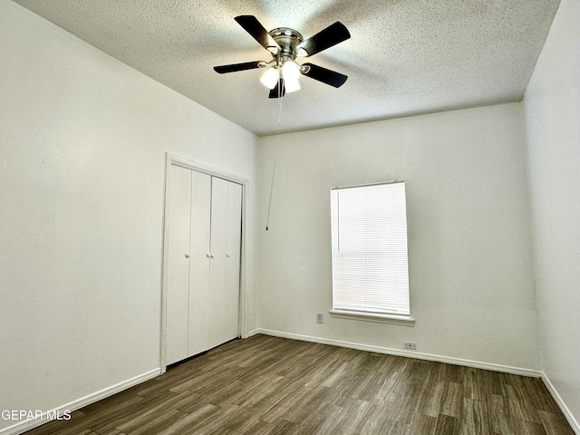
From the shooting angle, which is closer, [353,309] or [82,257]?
[82,257]

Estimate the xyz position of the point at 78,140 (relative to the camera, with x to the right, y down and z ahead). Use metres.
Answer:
(-1.57, -0.57, 2.42)

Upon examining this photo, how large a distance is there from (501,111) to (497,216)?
109 centimetres

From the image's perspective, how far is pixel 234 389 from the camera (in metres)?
2.72

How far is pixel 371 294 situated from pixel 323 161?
175 cm

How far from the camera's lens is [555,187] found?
7.64ft

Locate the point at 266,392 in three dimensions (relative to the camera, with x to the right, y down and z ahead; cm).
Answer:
(-19, 143, 266)

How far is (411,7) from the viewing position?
2053 mm

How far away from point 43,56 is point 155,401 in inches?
102

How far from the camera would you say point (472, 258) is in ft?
11.1

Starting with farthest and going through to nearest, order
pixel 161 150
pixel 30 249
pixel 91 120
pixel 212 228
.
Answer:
pixel 212 228, pixel 161 150, pixel 91 120, pixel 30 249

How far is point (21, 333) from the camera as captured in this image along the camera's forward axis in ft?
6.72

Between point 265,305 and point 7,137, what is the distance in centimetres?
324

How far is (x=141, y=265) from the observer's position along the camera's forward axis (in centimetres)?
285

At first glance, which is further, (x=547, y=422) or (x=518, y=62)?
(x=518, y=62)

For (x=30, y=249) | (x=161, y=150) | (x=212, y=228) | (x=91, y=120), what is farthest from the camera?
(x=212, y=228)

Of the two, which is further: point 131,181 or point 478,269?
point 478,269

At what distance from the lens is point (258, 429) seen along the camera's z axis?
2.13 m

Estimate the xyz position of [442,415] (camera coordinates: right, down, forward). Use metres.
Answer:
(1.09, 1.42, 2.34)

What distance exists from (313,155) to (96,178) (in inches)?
101

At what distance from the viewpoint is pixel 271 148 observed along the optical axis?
456cm

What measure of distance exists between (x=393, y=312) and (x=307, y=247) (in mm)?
1277

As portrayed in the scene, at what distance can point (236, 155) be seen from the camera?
415 centimetres
